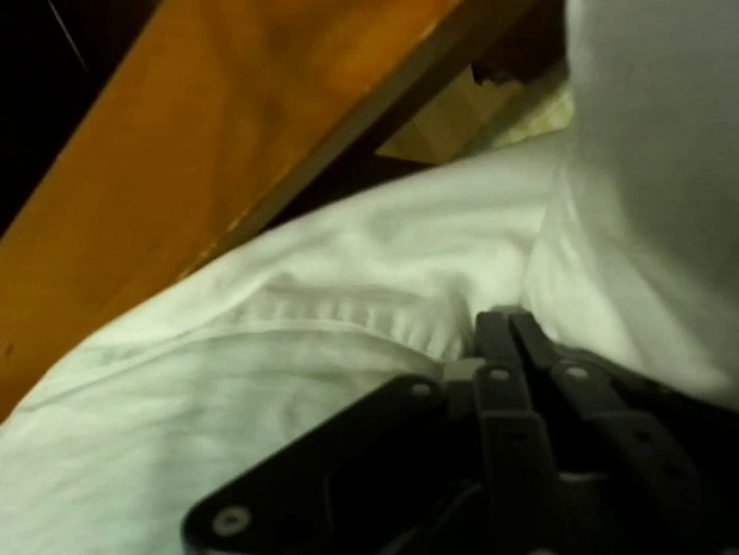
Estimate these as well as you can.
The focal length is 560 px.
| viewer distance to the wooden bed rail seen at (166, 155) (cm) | 17.2 |
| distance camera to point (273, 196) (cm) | 15.6 |
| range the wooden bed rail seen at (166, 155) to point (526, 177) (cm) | 10.5 |
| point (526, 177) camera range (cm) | 15.6 |
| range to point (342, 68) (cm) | 13.6 |
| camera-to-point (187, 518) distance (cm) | 8.6 |
